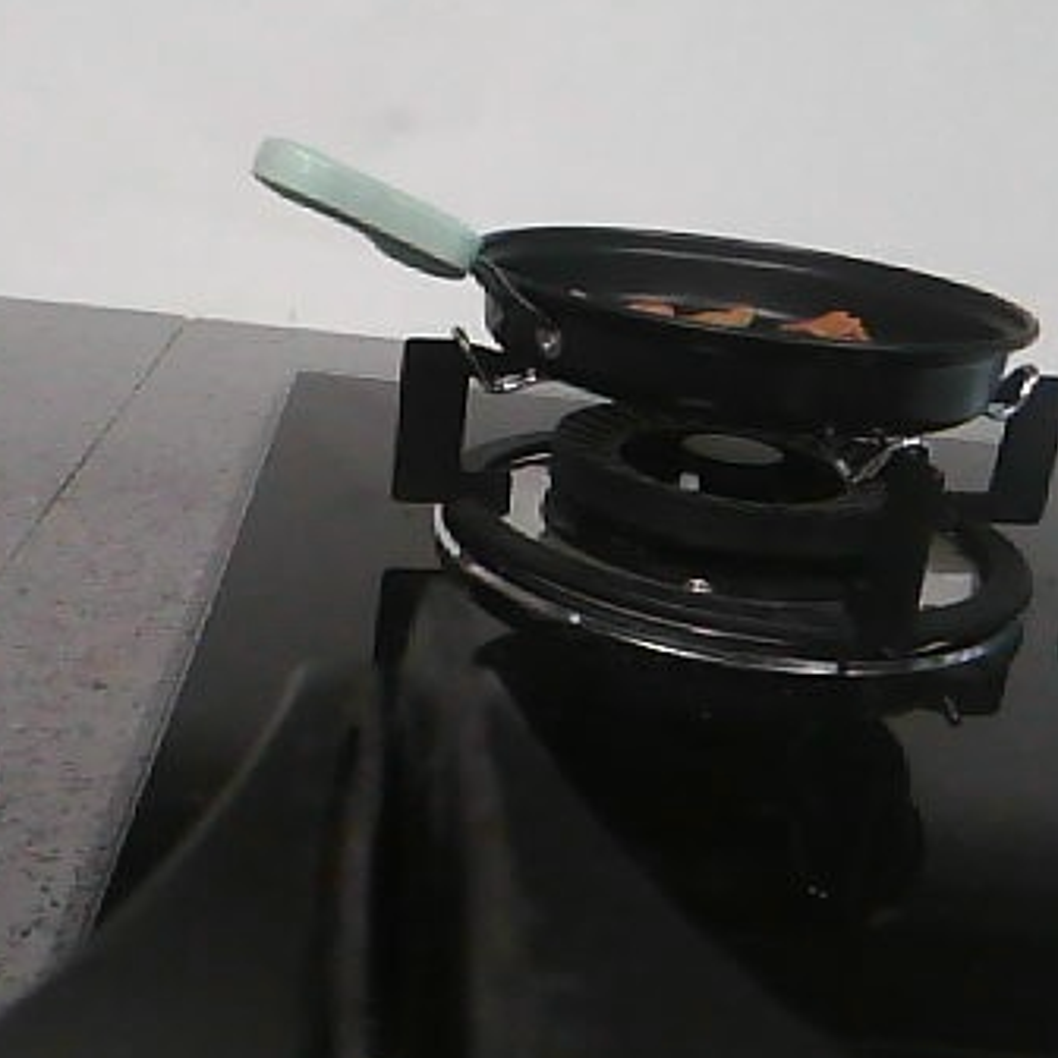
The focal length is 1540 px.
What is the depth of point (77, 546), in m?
0.453
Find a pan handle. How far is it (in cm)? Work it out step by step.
Pixel: (420, 234)
Opposite edges: (258, 155), (472, 262)
Apparent size = √((472 - 258)² + (262 - 155)²) = 239 px
Actual size ≈ 6.2 cm
Depth = focal length · actual size / apparent size = 1540 · 6.2 / 239 = 39.9 cm
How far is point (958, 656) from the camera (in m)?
0.418
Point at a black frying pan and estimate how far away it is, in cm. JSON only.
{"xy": [952, 369], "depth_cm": 39.5}
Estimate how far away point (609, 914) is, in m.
0.082
